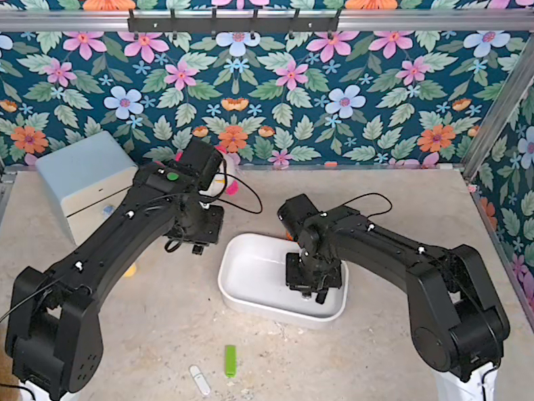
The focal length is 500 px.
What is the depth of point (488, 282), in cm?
58.0
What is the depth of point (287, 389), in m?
0.89
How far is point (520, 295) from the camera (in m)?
1.06
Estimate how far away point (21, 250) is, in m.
1.09
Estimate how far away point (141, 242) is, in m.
0.61
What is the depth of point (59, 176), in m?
1.01
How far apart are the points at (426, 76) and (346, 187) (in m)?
0.30
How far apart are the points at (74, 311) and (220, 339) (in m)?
0.49
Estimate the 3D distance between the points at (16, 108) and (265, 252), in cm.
65.4
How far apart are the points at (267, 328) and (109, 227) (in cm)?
48.3
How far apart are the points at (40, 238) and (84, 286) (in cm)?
63.7
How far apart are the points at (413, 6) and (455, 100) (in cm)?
27.9
